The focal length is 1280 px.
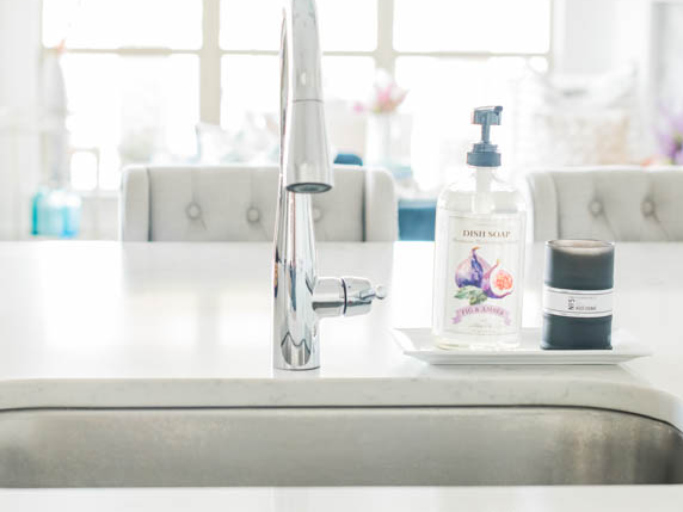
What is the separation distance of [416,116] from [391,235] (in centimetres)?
486

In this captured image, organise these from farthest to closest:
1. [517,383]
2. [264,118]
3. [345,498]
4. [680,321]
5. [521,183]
1. [264,118]
2. [521,183]
3. [680,321]
4. [517,383]
5. [345,498]

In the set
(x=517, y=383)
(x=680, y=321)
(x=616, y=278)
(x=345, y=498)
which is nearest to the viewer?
(x=345, y=498)

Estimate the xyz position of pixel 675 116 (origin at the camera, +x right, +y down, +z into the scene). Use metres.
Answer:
(1.25, -0.52, 4.87)

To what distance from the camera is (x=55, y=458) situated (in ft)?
3.55

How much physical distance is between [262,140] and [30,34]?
193 centimetres

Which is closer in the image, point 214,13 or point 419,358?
point 419,358

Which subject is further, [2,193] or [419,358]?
[2,193]

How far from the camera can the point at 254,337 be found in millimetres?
1264

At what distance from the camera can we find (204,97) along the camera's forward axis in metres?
6.94

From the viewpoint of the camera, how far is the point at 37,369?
1111 mm

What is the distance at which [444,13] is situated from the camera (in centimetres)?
704

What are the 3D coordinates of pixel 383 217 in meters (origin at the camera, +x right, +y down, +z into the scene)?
(0.07, -0.07, 2.27)

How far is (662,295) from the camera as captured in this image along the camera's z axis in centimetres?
158

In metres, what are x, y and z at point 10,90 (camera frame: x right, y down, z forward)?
(-1.77, -0.88, 6.73)

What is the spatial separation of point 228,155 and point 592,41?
2.63 meters

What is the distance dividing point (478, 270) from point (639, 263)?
30.8 inches

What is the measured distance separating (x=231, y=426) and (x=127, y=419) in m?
0.09

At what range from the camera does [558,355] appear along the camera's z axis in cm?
116

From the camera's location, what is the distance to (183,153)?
22.4 feet

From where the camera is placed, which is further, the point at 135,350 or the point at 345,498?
the point at 135,350

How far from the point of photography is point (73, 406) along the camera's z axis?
1074 millimetres

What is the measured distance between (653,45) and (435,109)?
119cm
